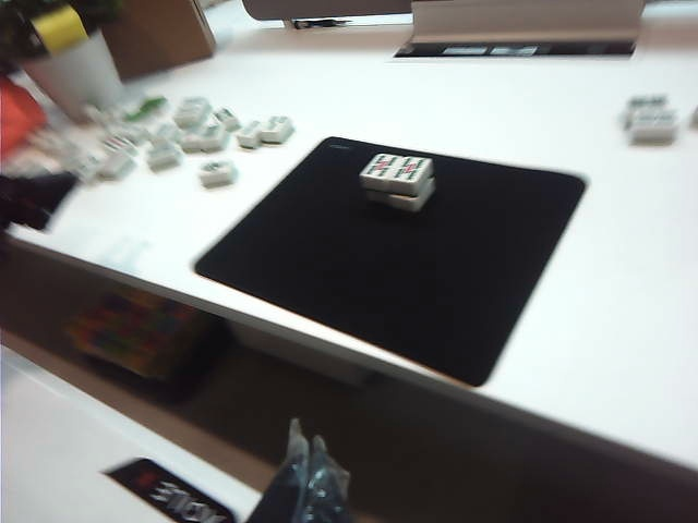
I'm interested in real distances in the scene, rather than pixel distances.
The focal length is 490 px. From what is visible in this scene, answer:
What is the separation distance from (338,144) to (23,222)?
15.40 inches

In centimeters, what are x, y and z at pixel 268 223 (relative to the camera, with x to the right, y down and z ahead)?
(-10.5, -4.4, 60.4)

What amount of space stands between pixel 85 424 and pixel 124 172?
442mm

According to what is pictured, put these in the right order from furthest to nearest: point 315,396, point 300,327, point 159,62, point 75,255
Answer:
point 315,396 → point 159,62 → point 75,255 → point 300,327

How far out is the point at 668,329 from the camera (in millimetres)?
400

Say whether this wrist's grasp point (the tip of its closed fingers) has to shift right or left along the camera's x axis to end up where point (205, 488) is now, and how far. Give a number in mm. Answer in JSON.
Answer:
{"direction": "left", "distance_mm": 109}

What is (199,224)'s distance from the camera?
2.090ft

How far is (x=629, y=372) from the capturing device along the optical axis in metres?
0.381

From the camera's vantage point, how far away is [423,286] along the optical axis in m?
0.480

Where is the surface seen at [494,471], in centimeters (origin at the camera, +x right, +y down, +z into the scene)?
(30.7, 46.7, 109.9)

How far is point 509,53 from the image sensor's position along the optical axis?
79.1 cm

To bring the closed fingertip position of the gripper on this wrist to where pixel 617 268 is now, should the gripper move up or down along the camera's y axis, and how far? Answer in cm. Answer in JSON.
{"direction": "up", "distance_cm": 2.9}

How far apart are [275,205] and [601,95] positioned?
1.472 feet

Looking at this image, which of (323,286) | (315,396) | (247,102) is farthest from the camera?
(315,396)

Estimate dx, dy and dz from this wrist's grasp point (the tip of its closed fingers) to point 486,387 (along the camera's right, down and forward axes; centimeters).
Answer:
(11.3, 6.4, 29.9)

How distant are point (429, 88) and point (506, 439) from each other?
81.0cm

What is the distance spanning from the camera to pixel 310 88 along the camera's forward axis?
0.857 m

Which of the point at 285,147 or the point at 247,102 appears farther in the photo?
the point at 247,102

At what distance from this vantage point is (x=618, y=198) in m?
0.514

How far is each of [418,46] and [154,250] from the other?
580 millimetres

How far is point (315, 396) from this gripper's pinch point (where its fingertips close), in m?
1.277

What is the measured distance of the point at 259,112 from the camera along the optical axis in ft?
2.739

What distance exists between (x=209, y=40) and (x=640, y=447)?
42.24 inches

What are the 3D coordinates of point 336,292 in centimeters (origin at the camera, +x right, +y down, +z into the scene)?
(-1.9, 3.3, 49.9)

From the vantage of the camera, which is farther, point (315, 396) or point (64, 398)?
point (315, 396)

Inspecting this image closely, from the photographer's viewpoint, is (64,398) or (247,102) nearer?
(64,398)

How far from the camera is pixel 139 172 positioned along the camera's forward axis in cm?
77.0
